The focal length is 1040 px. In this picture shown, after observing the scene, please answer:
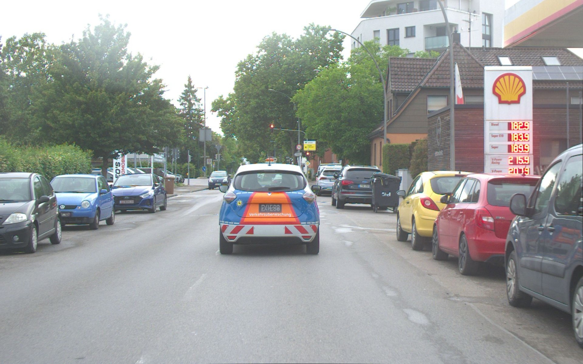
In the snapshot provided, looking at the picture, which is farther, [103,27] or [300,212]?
[103,27]

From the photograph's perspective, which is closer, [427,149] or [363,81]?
[427,149]

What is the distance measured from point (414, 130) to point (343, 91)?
13.5 meters

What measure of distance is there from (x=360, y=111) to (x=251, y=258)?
2170 inches

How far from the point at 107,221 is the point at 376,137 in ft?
147

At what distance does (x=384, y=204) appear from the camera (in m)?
37.8

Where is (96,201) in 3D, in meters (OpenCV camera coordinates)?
(-5.01, 0.60, 26.98)

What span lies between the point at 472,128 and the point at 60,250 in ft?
77.1

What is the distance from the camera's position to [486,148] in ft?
131

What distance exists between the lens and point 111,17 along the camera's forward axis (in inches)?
2105

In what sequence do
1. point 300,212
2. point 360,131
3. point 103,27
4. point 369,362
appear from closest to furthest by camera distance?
1. point 369,362
2. point 300,212
3. point 103,27
4. point 360,131

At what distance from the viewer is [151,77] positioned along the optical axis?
51304 millimetres

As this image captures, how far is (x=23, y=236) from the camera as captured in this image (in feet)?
61.8

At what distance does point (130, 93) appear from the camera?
49.7 metres

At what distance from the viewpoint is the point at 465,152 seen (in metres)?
40.0

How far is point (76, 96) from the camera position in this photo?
49557 mm

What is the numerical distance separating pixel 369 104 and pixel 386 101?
7.54 ft

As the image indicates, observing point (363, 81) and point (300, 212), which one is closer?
point (300, 212)

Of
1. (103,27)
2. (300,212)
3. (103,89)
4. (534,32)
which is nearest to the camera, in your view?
(300,212)

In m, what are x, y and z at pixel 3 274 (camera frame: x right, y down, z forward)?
(-4.24, 1.41, 15.45)

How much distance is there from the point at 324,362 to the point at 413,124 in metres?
54.9

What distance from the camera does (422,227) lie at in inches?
763

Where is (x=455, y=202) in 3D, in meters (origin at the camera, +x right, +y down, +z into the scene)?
(2.61, 0.38, 16.42)
